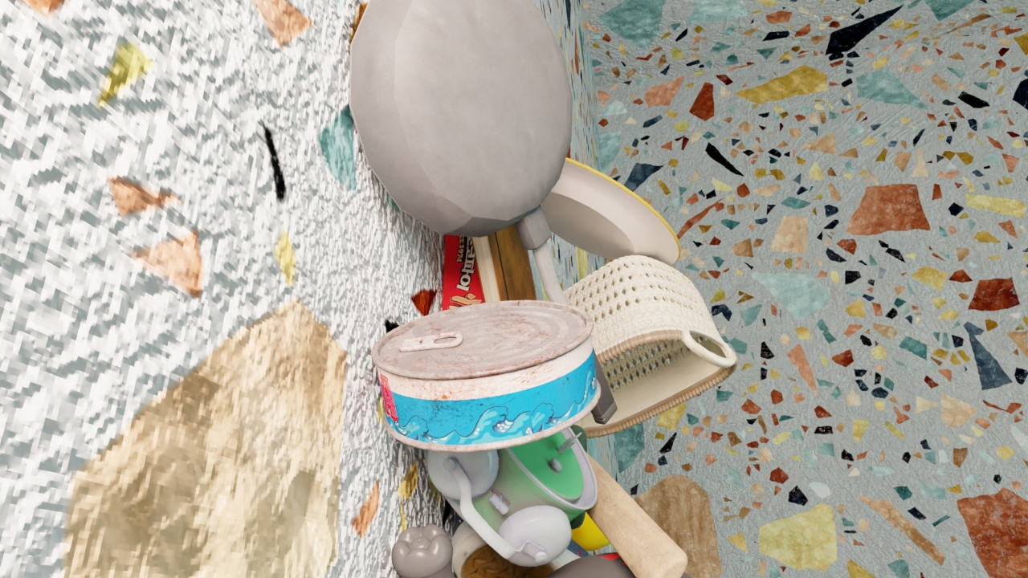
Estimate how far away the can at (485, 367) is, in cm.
43.6
